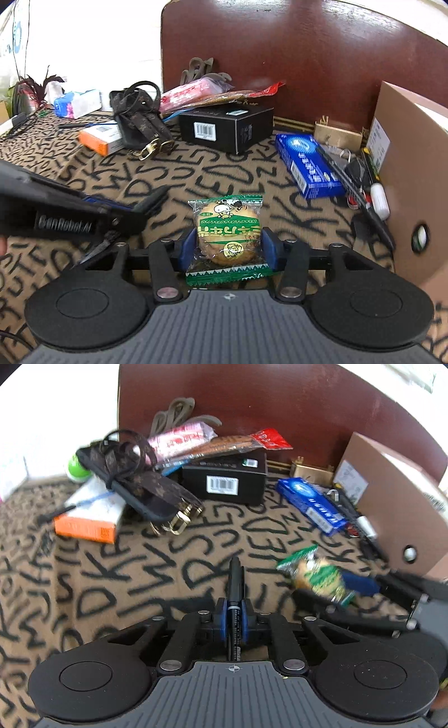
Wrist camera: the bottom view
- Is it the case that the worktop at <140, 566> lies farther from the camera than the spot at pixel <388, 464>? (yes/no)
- No
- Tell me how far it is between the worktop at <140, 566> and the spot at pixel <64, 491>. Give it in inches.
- The direct distance between the worktop at <140, 566> and the spot at pixel <64, 491> works out to 8.0 inches.
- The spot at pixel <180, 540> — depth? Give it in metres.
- In this image, the depth of the spot at pixel <180, 540> is roughly 0.204 metres.
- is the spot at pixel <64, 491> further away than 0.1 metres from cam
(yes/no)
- Yes
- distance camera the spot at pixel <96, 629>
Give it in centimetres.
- From the viewpoint of this photo, the spot at pixel <96, 629> is 12.9 centimetres away.
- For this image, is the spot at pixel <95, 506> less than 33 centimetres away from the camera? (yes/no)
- Yes
